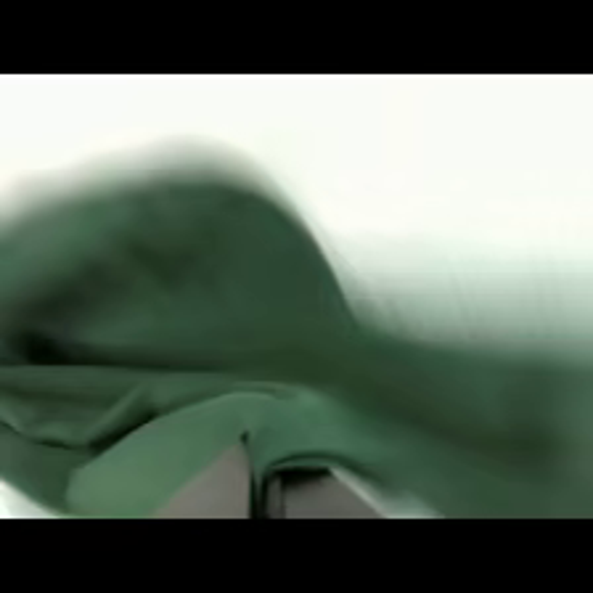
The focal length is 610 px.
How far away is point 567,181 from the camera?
0.271 m
